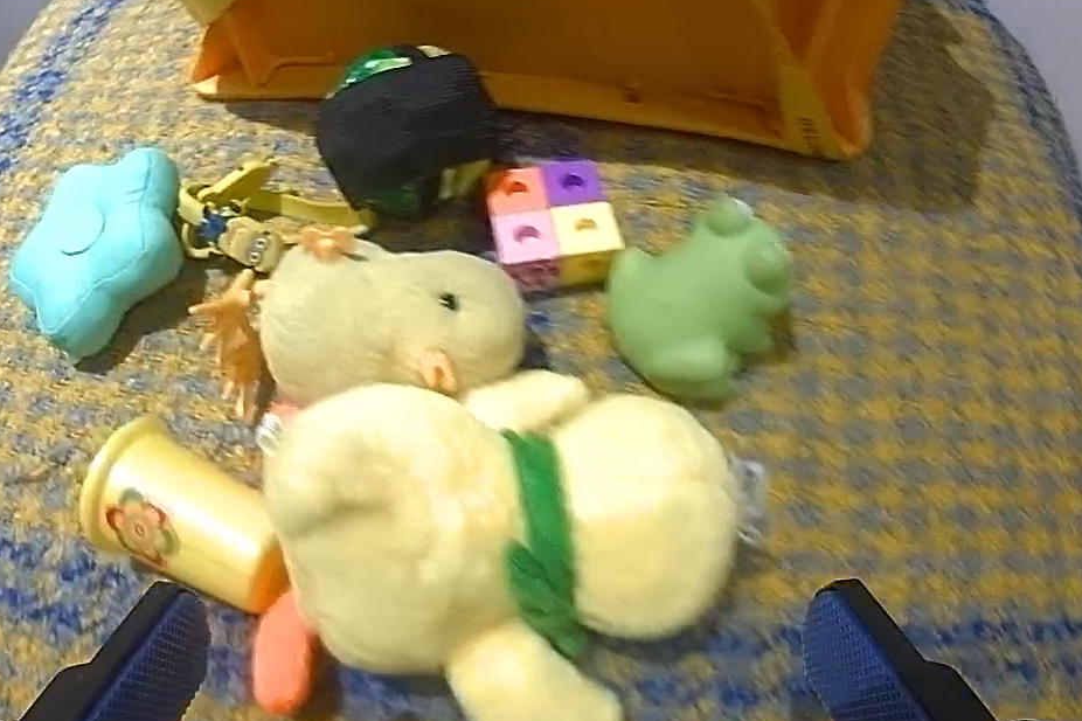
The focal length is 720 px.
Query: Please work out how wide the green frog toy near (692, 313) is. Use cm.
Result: 6.0 centimeters
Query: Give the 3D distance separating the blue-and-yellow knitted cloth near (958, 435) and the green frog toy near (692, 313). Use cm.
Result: 10.7 centimeters
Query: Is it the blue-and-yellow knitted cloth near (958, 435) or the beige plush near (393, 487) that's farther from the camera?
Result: The blue-and-yellow knitted cloth
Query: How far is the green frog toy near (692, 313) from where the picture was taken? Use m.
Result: 0.208 meters
